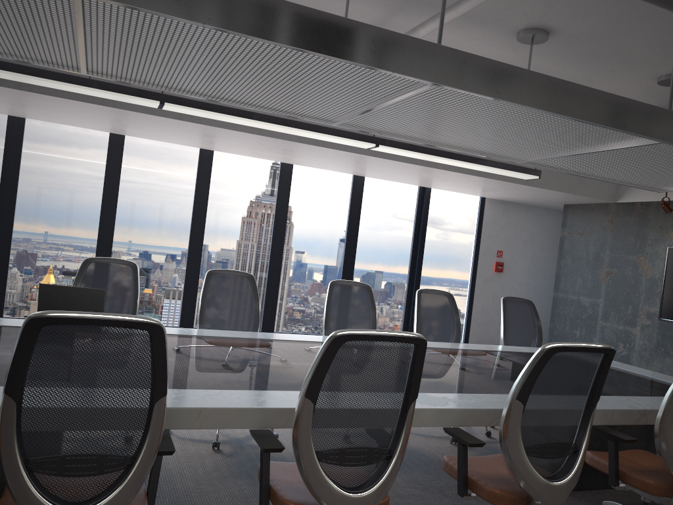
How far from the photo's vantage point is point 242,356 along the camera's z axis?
3371mm

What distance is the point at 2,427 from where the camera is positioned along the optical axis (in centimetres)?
174

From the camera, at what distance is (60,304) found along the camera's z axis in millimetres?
3425

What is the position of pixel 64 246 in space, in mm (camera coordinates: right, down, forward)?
(-3434, -70, 7346)

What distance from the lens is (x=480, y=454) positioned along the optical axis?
4.44 m

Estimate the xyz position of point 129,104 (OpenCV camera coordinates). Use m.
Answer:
(-2.04, -1.46, 5.73)

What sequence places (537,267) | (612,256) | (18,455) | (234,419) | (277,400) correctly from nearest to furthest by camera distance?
(18,455) < (234,419) < (277,400) < (612,256) < (537,267)

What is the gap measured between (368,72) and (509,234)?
24.6ft

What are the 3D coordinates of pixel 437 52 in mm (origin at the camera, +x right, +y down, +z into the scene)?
(496, -980, 2863)

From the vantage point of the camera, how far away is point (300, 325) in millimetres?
8597

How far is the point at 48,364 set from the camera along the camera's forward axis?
1.78 metres

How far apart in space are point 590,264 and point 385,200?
10.4 ft

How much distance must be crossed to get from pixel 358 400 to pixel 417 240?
7169mm

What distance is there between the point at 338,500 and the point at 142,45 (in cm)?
228

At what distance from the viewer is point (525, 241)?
997cm

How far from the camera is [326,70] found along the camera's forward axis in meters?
2.93

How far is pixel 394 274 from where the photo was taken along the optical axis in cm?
915

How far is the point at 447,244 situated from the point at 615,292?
2.56 meters

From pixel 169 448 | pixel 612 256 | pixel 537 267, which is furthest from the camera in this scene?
pixel 537 267

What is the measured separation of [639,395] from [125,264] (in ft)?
11.9

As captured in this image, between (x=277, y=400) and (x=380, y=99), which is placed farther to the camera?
(x=380, y=99)

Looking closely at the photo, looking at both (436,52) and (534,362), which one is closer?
(534,362)

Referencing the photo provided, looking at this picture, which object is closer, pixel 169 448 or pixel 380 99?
pixel 169 448
